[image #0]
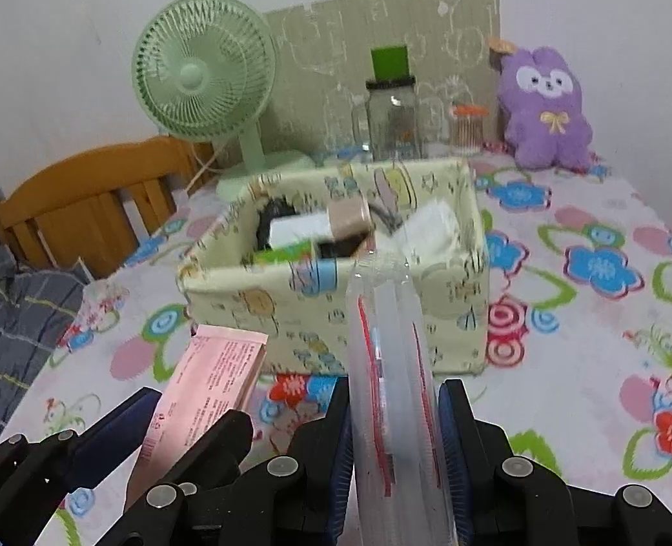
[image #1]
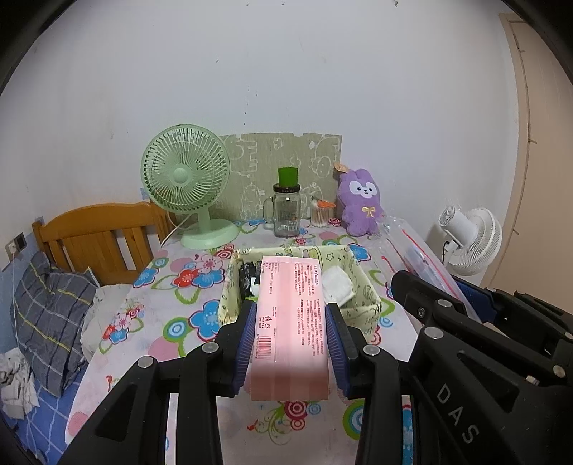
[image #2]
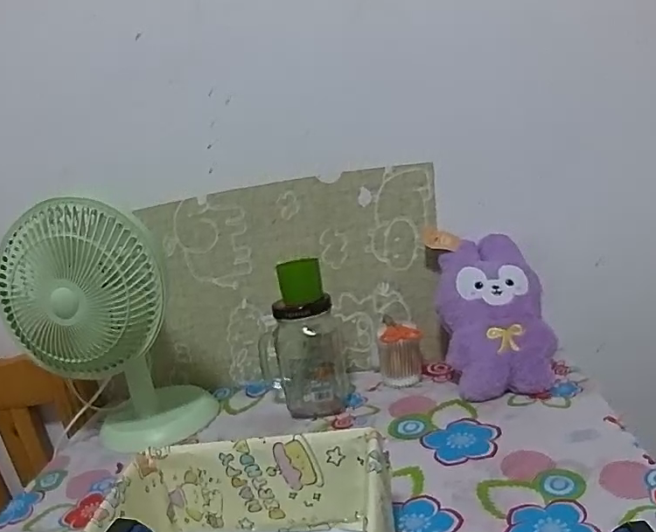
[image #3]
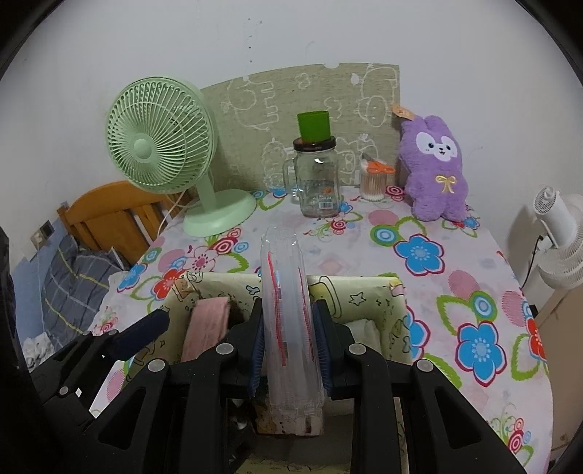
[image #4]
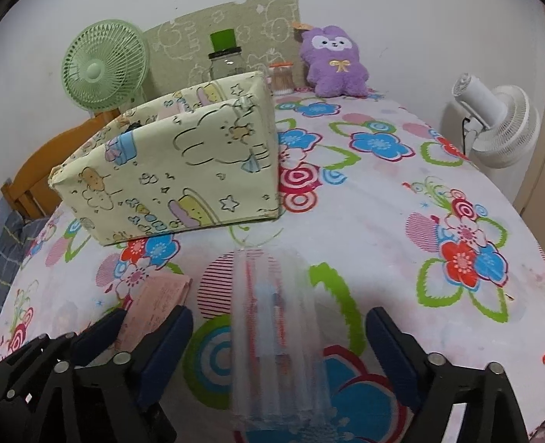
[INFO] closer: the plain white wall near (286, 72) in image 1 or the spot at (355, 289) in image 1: The spot at (355, 289) in image 1.
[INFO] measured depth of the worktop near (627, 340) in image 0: 23.8 cm.
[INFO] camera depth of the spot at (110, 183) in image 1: 58.3 cm.
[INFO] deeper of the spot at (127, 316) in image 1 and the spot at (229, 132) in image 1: The spot at (229, 132) in image 1.
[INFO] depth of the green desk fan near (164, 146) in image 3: 26.7 cm.
